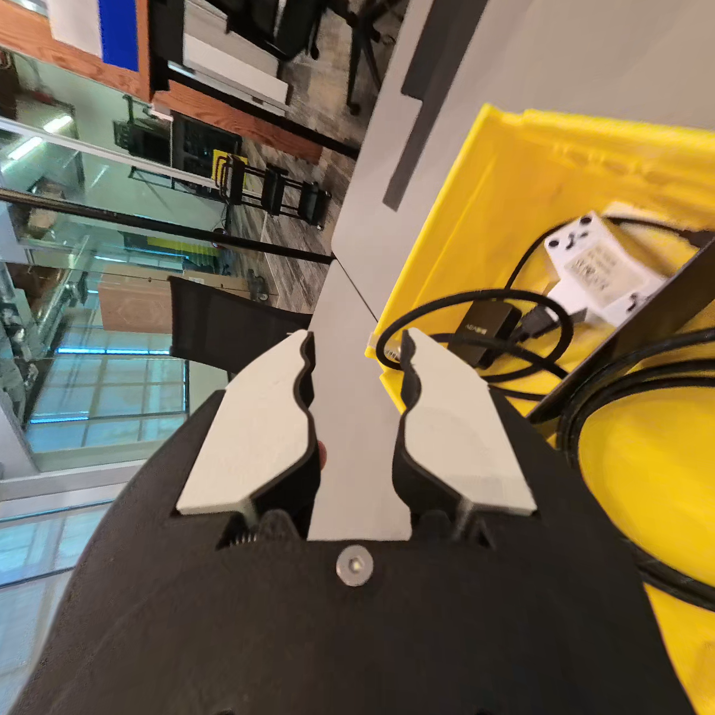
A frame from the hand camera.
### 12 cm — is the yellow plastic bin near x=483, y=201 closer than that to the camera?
no

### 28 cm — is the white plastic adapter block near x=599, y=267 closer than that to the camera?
yes

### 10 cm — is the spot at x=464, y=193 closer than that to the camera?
no

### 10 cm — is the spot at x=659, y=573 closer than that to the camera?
no

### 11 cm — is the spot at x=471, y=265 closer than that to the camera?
no

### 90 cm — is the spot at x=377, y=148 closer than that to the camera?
yes

